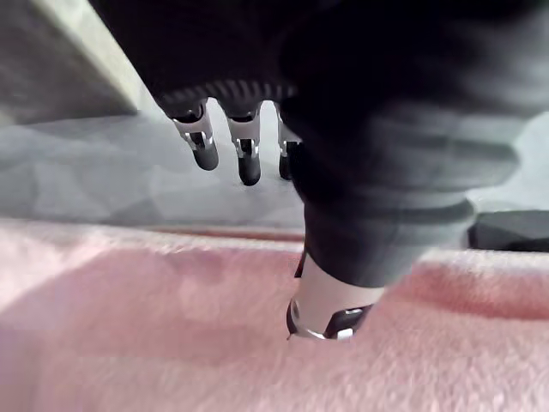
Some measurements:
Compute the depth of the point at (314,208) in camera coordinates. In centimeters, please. 6.5 centimeters
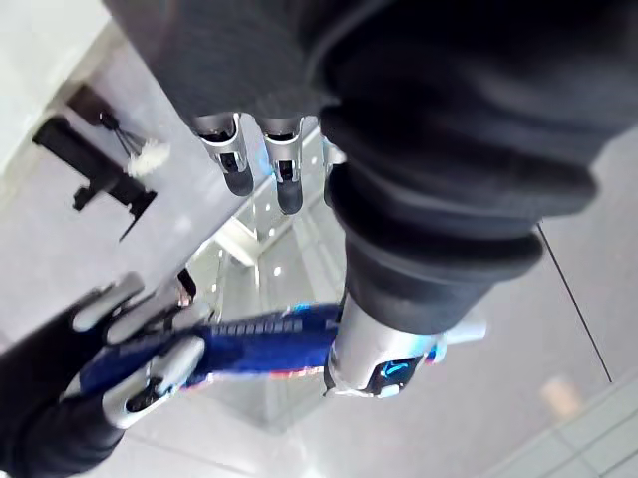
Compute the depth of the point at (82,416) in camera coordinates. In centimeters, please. 19.7 centimeters
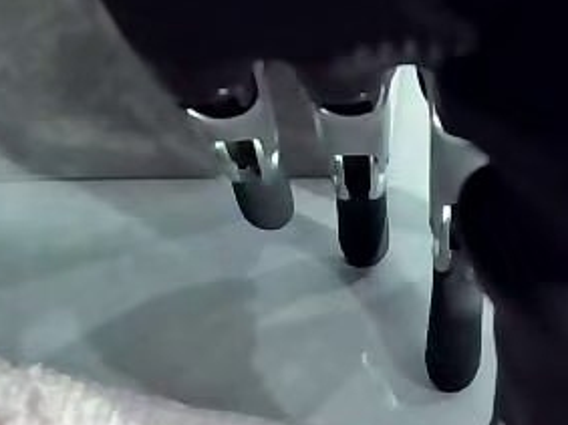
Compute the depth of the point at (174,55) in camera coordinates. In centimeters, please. 11.2 centimeters
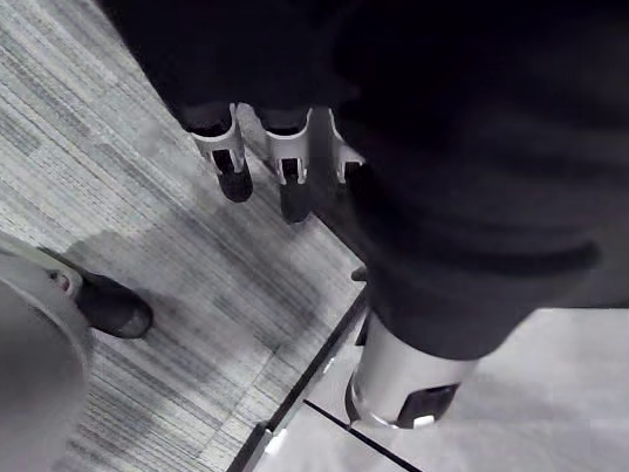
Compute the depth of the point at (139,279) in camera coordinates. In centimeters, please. 56.4 centimeters
